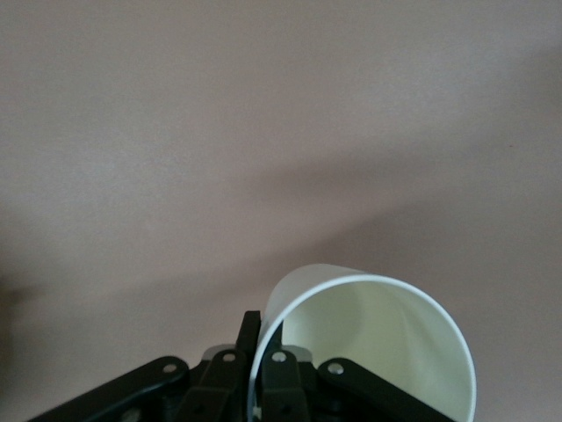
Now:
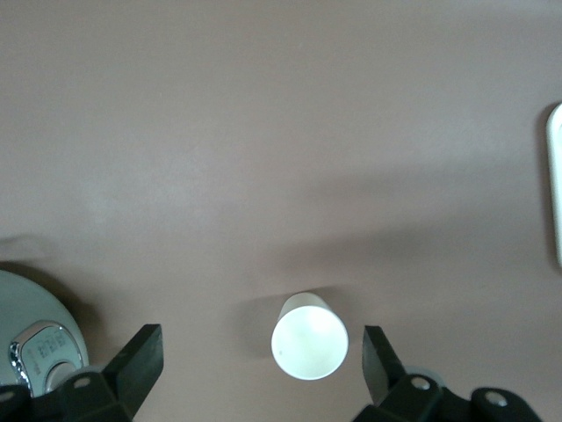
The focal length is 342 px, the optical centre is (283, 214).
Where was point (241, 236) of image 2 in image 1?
[177, 103]
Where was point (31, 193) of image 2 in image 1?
out of view
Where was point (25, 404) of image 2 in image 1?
on the gripper
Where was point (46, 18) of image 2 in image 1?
out of view
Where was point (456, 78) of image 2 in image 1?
out of view
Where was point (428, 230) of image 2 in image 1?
[437, 75]
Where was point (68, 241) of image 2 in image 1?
out of view
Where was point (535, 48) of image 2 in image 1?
out of view
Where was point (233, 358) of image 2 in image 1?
[187, 284]
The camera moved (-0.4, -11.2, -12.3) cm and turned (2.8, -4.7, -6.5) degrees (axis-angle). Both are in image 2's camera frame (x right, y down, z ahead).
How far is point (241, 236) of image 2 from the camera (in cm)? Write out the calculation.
In image 1: (177, 103)
Lens distortion: small
Without the rotation = (177, 103) rotated by (-2.8, 4.7, 6.5) degrees = (220, 114)
Parallax in y = 114 - 236 = -122 px
Pixels from centre = 114 - 214 = -100 px
Depth = (focal length · move down - pixels from centre · move ahead) / parallax = (342 · (-11.2) - (-100) · (-12.3)) / (-122) = (-3830.4 - 1230) / (-122) = -5060.4 / (-122) = 41.5 cm
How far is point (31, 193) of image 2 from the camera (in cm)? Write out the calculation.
In image 1: out of view, so can't triangulate
Depth by eye ≈ 40.7 cm
